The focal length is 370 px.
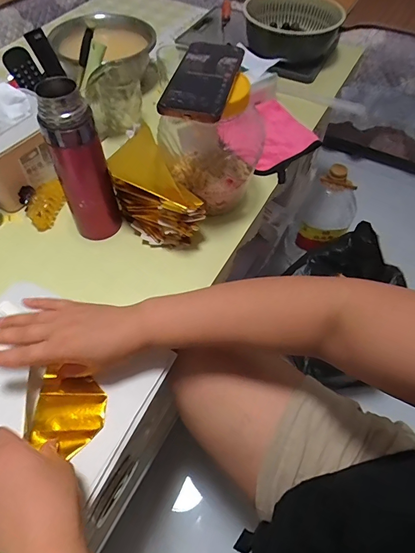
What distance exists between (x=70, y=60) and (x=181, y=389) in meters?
0.65

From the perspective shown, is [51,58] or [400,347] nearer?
[400,347]

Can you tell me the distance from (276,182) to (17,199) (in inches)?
16.60

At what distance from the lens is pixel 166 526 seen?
91.3 cm

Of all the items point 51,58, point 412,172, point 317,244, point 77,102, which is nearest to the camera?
point 77,102

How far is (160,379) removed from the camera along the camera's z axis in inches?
17.49

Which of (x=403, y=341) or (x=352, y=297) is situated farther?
(x=352, y=297)

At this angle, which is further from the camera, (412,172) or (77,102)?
(412,172)

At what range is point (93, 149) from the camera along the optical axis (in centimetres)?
46.2

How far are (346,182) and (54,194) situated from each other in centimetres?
63.3

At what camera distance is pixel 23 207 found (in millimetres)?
584

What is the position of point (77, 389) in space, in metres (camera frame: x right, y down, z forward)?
(-0.150, 0.130, 0.428)

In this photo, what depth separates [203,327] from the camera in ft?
1.25

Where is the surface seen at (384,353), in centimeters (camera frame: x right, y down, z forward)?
(14.8, 6.5, 31.0)

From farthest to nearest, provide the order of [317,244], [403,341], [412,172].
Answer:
1. [412,172]
2. [317,244]
3. [403,341]

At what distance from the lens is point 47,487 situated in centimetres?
30.9

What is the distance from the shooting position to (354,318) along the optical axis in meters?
0.33

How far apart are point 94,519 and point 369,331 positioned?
0.52 meters

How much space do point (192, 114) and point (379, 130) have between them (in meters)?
1.14

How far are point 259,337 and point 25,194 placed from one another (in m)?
0.43

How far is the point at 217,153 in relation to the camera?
0.59 metres

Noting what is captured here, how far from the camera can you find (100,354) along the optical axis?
38.4 centimetres

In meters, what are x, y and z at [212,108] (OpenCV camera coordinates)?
(0.006, -0.186, 0.411)
